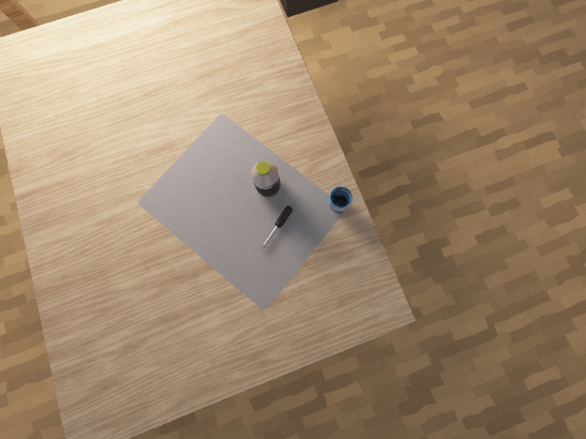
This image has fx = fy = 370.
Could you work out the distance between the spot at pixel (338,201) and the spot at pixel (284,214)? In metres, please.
0.141

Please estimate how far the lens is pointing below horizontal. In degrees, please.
78

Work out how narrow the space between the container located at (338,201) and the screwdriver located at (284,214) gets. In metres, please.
0.094

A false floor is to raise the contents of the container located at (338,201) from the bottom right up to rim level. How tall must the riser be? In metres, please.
0.063

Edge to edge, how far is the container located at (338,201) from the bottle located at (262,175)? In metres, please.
0.129

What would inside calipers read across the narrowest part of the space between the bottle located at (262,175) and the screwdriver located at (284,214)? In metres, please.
0.043

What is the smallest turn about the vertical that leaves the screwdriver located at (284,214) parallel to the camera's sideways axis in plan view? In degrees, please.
56

